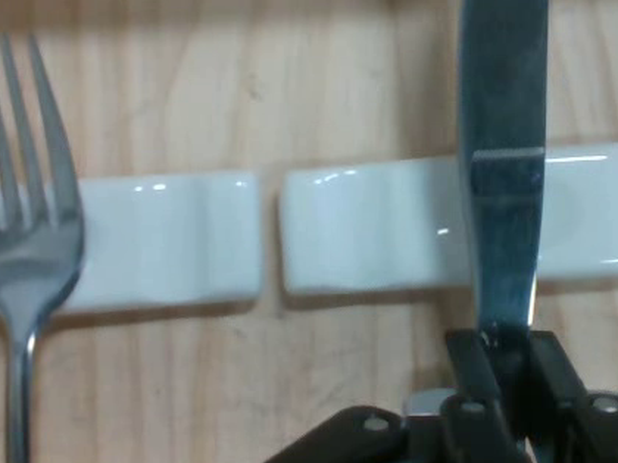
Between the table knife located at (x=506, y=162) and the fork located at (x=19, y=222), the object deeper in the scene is the fork.
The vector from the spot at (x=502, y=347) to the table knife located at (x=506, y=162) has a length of 3.7 centimetres.
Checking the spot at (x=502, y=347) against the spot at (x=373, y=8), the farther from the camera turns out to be the spot at (x=373, y=8).
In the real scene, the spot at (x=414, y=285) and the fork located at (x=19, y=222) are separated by 10.0 centimetres, point to point.
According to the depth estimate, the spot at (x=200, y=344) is 23.2 centimetres from the camera.
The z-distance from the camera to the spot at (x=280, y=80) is 24.0 centimetres.
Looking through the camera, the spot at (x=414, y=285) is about 22.3 centimetres away.
